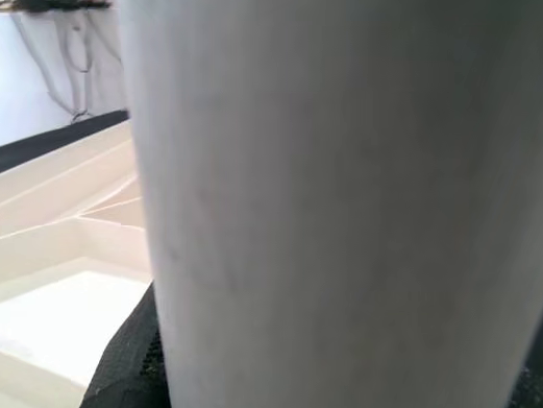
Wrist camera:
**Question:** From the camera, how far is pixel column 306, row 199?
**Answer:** It's 46 mm away.

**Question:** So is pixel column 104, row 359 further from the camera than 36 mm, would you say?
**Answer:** yes

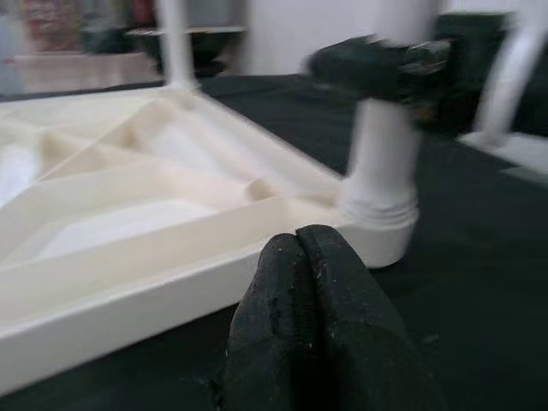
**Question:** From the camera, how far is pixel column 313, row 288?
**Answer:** It's 72 mm away.

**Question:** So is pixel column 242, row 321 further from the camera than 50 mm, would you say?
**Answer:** yes

